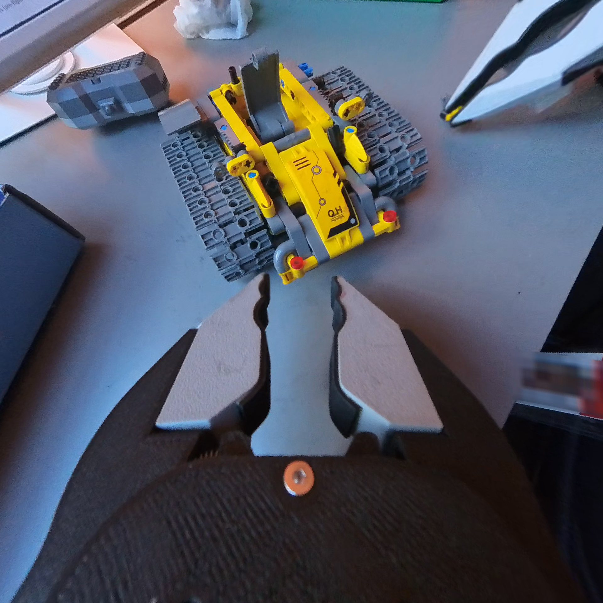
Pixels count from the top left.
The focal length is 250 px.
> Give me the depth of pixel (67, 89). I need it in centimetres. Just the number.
22.6
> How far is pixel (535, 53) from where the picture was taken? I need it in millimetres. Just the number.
164
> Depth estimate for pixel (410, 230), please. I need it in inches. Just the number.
7.5
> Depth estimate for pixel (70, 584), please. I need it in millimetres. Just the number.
38
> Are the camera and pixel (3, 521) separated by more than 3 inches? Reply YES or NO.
YES
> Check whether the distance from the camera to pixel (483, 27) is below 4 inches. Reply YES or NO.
NO
